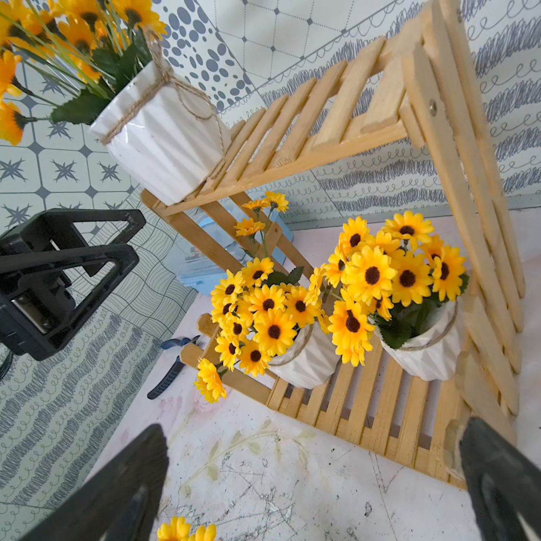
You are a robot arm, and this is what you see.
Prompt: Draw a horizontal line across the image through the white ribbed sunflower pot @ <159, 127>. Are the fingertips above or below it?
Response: Below

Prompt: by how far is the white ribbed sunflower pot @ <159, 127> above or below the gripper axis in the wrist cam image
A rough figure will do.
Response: 0.07 m up

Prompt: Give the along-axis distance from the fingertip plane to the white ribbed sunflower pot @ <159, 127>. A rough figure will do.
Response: 0.19 m

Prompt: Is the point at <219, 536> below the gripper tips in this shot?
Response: Yes

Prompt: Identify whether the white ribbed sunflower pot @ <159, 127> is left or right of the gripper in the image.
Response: Left

